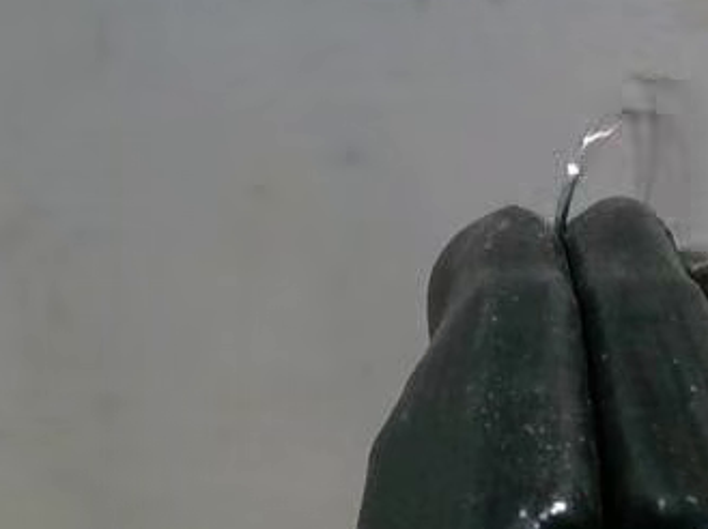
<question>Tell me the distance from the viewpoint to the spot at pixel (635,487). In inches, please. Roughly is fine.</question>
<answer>2</answer>
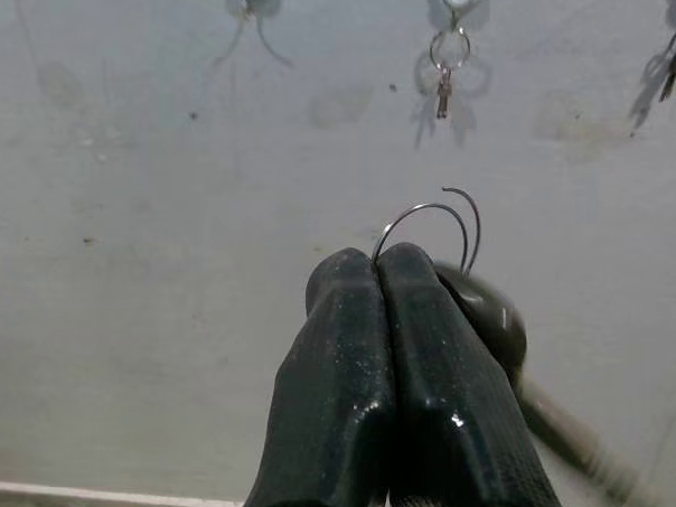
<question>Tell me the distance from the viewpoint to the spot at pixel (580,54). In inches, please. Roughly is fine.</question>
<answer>19</answer>
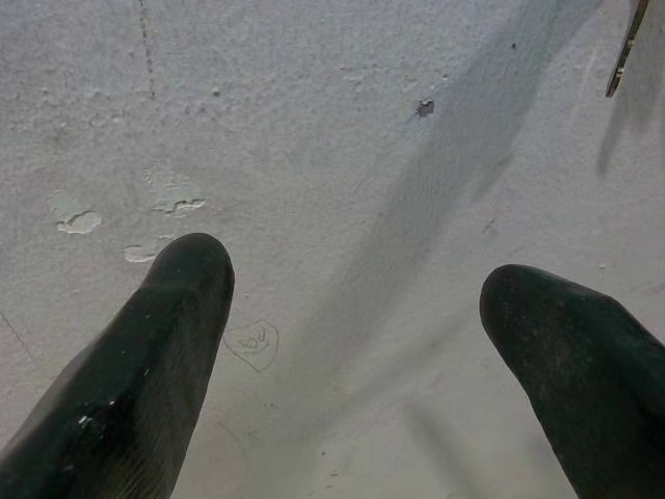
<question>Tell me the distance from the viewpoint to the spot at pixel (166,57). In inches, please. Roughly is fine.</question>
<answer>5</answer>
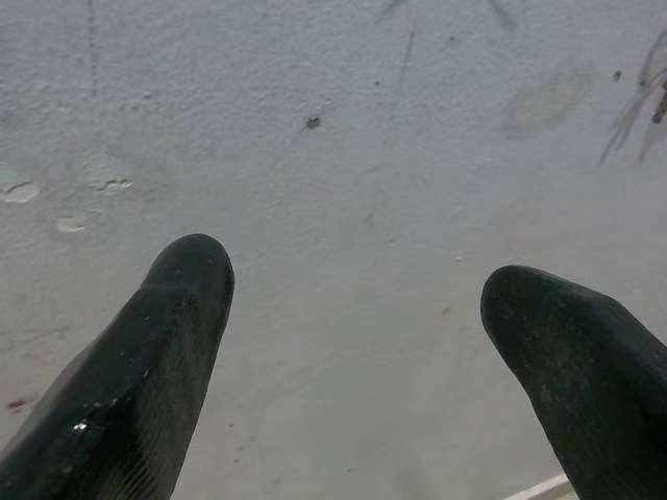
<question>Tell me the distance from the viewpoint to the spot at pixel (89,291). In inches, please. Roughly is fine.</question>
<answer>9</answer>
